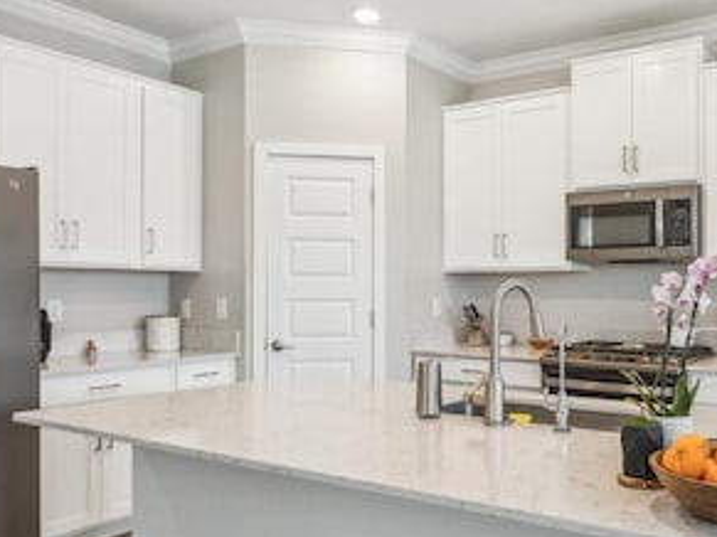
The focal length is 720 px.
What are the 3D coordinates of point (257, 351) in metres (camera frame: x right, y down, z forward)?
(-0.53, 0.46, 4.18)

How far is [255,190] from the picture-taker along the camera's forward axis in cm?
421

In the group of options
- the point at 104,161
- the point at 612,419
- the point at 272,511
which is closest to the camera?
the point at 272,511

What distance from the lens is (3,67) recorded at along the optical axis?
3703mm

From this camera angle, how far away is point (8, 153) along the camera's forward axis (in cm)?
370

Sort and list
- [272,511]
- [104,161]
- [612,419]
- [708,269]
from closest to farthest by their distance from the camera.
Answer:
1. [708,269]
2. [272,511]
3. [612,419]
4. [104,161]

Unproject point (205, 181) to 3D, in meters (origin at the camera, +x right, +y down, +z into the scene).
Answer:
(-0.86, -0.51, 4.47)

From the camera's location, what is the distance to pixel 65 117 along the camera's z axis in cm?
391

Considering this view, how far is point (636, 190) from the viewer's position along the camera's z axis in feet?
12.0

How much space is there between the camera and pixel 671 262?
380cm

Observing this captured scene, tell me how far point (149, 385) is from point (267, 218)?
1085 millimetres

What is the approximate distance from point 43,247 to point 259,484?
7.50 ft

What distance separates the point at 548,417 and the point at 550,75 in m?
2.26

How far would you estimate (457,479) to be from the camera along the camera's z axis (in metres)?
1.40

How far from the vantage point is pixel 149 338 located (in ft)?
14.5

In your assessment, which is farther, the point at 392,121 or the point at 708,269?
the point at 392,121

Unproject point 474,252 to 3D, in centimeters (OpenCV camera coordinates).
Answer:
(74, -10, 443)

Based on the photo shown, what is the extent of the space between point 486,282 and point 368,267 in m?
0.92

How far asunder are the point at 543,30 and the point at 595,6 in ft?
1.48

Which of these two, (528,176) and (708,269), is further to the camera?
(528,176)

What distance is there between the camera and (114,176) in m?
4.12

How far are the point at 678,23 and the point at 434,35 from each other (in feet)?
4.59

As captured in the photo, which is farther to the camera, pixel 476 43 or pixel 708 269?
pixel 476 43
